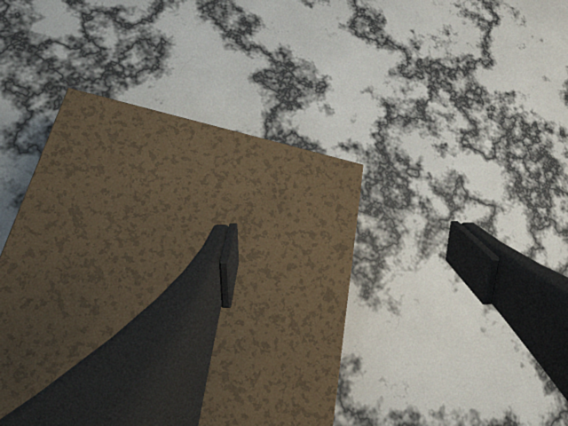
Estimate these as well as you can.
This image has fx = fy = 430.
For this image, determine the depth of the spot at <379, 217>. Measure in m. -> around 0.267 meters
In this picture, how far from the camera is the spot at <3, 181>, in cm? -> around 22.5 centimeters
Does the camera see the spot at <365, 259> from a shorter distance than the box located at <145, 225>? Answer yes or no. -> no
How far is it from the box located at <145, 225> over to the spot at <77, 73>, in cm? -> around 11.7 centimeters
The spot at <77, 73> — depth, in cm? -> around 25.2 centimeters
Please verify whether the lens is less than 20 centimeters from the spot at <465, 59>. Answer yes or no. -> no
